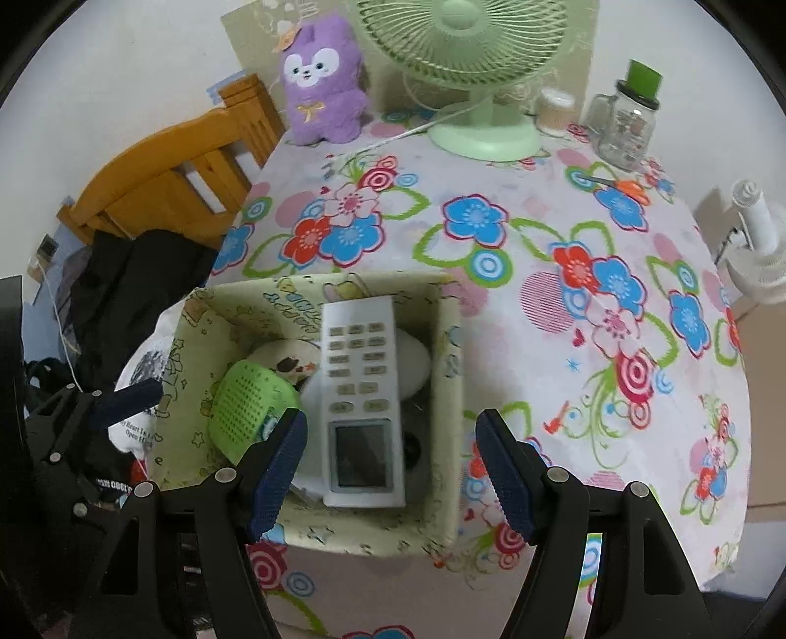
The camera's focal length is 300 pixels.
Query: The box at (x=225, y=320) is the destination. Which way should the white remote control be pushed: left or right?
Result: Left
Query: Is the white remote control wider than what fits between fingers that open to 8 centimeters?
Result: No
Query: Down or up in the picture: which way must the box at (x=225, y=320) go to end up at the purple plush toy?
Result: Up
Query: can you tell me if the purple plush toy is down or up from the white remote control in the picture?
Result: Up
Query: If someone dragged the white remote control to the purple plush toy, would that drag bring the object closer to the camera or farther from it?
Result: Farther
